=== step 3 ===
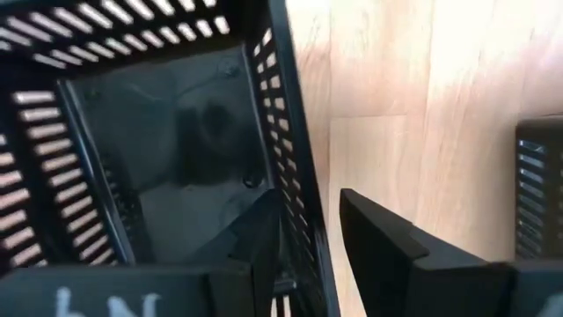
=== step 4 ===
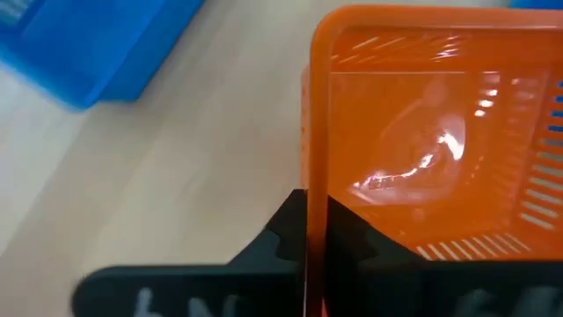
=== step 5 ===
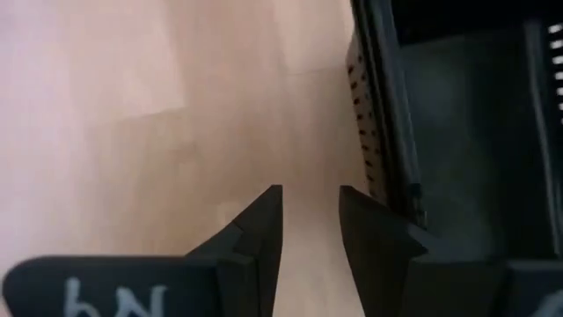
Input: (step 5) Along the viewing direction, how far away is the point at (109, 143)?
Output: approx. 12.7 cm
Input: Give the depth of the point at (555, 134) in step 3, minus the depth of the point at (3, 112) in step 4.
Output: -6.7 cm
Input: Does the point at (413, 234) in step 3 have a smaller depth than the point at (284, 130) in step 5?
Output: yep
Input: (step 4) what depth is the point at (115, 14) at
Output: approx. 19.6 cm
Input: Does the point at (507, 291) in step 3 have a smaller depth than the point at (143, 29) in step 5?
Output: yep
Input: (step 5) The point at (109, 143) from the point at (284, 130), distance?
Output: approx. 8.0 cm
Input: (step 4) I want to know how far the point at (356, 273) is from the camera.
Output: approx. 5.8 cm
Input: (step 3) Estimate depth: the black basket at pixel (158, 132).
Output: approx. 13.8 cm
